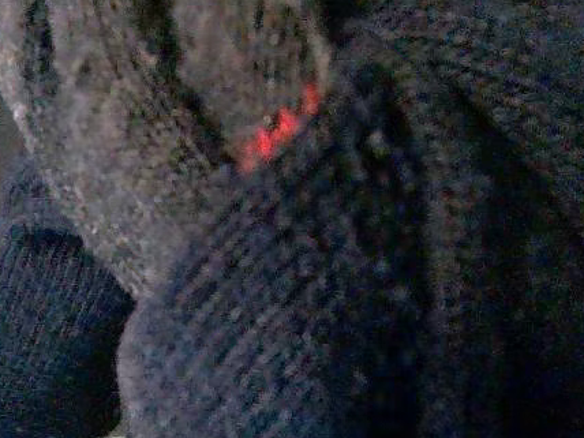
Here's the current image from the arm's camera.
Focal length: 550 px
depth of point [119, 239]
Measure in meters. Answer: 0.059m
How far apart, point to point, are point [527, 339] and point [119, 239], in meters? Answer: 0.044m
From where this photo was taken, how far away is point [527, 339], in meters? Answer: 0.057m
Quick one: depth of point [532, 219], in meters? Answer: 0.058m
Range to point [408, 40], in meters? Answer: 0.058m
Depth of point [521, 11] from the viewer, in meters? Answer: 0.057m
